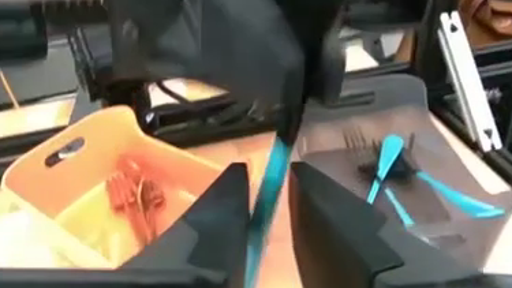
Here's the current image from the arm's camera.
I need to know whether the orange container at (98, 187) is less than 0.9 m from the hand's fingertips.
yep
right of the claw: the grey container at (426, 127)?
yep
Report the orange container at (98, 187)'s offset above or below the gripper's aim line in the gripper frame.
down by 181 mm
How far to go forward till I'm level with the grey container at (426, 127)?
299 mm
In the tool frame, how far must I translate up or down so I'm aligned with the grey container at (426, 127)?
down by 114 mm
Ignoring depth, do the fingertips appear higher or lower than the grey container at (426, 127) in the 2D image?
lower
